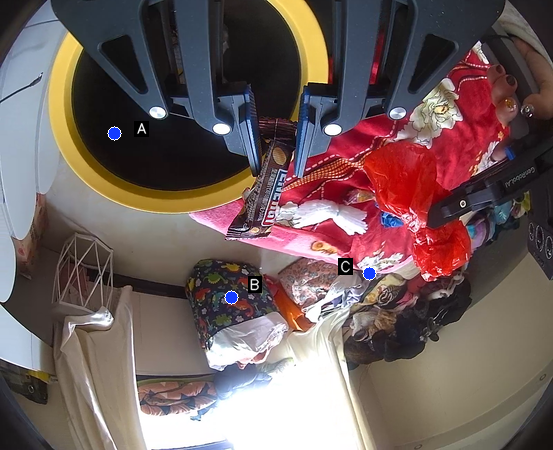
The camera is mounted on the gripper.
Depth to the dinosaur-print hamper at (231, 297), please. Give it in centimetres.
107.3 cm
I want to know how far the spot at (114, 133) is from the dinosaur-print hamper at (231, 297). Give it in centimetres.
102.7 cm
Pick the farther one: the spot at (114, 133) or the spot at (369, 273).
the spot at (369, 273)
